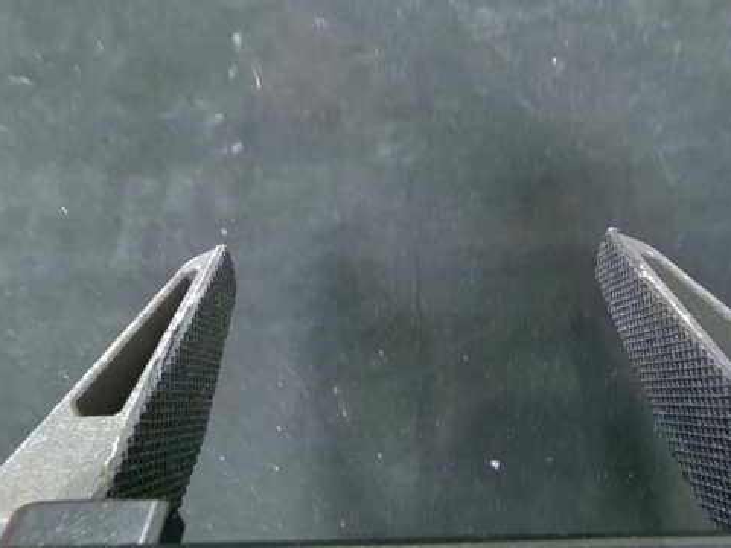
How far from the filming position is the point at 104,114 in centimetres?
23.2

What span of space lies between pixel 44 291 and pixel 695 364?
0.735 feet

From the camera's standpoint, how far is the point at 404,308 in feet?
0.624

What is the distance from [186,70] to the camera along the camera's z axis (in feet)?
0.778

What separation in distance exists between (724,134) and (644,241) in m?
0.069

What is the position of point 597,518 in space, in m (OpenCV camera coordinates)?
(0.078, 0.082, 0.163)

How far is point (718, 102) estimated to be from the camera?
0.707 feet

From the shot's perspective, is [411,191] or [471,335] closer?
[471,335]

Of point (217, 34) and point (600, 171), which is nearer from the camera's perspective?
point (600, 171)

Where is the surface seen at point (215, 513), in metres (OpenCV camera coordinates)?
(-0.052, 0.084, 0.172)

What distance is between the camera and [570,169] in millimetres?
207

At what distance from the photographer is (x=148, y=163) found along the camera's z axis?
0.221 metres

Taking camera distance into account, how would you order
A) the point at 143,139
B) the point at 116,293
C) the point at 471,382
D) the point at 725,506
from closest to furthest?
the point at 725,506 < the point at 471,382 < the point at 116,293 < the point at 143,139

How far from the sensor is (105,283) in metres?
0.202

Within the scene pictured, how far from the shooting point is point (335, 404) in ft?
0.592

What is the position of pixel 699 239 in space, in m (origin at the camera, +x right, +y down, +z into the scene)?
(0.135, -0.014, 0.193)

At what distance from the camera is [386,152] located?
0.215 m

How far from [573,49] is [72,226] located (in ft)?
0.791

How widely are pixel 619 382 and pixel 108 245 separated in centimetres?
20.9

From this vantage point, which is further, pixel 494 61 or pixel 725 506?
pixel 494 61

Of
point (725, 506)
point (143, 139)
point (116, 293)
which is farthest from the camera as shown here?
point (143, 139)

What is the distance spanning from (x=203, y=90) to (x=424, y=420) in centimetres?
17.9
